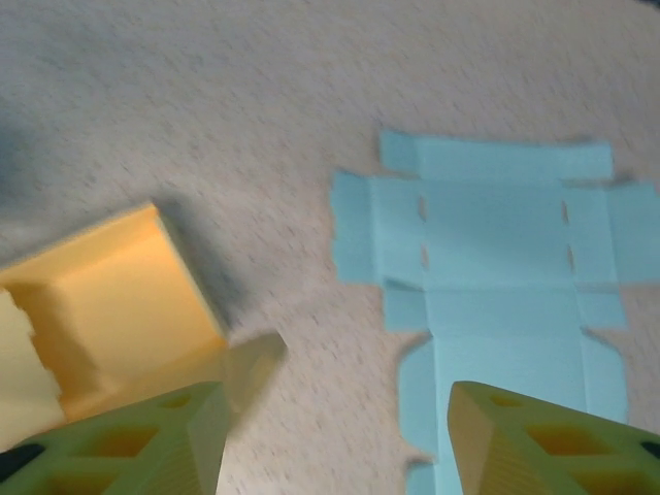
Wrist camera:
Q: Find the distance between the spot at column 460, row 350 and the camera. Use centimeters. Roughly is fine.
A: Roughly 34 cm
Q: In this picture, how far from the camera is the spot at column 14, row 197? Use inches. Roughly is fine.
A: Roughly 12 in
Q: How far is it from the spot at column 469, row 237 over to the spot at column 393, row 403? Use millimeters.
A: Roughly 160 mm
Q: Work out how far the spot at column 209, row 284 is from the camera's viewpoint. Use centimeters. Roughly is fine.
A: Roughly 33 cm
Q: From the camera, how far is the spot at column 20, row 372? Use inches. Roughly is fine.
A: Roughly 11 in
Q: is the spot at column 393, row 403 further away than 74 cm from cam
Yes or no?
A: No
